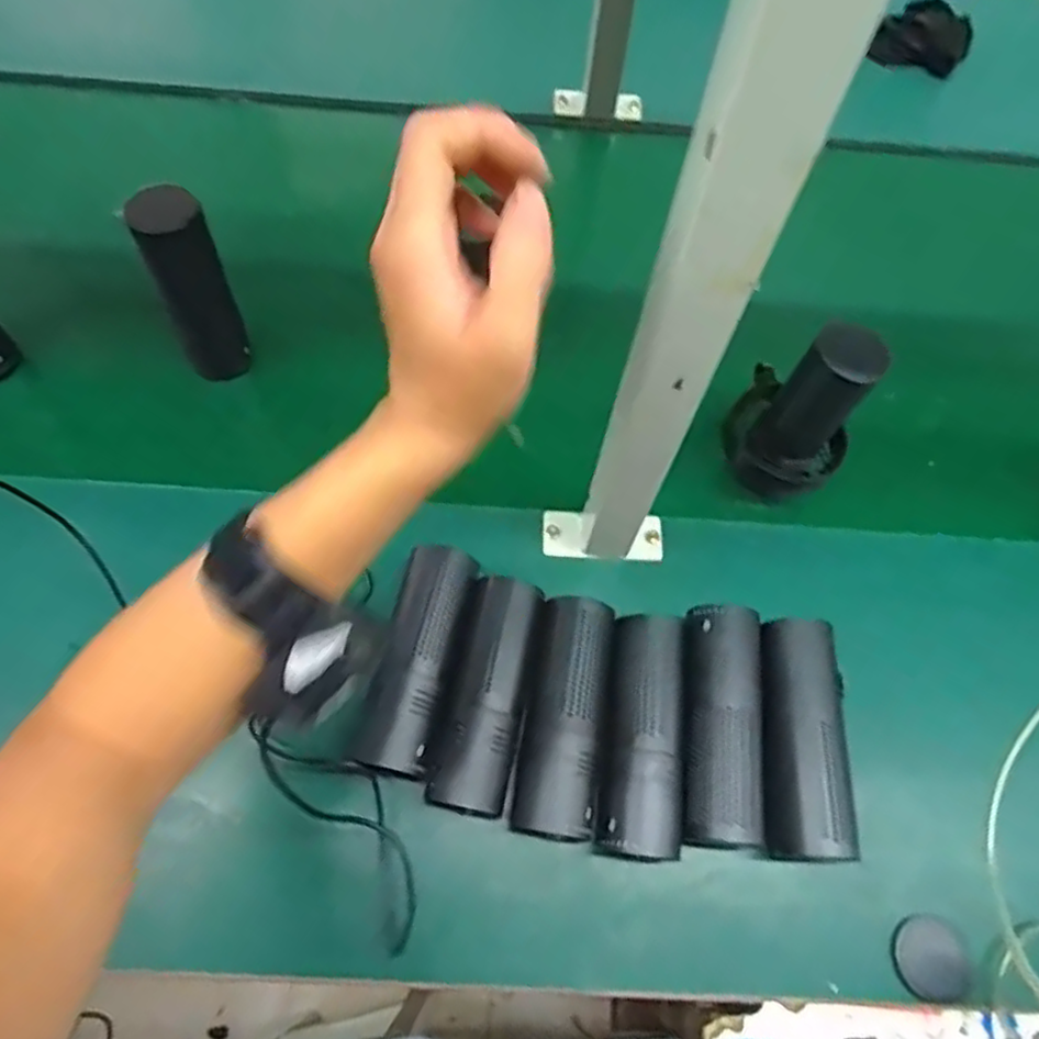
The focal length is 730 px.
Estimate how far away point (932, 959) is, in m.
0.49
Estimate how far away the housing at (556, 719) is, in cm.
52.6
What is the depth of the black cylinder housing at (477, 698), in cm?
53.3
